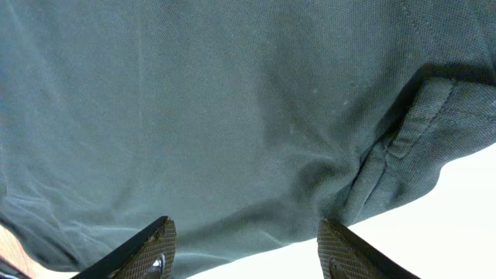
Is the grey garment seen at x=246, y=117 less than 190 mm away from the gripper tips or not? Return a boolean.
true

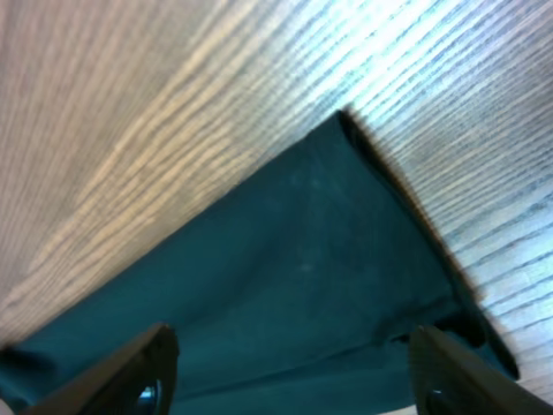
Is the dark fabric seen at x=293, y=283 less than 56 mm away from the gripper tips or not? Return a boolean.
false

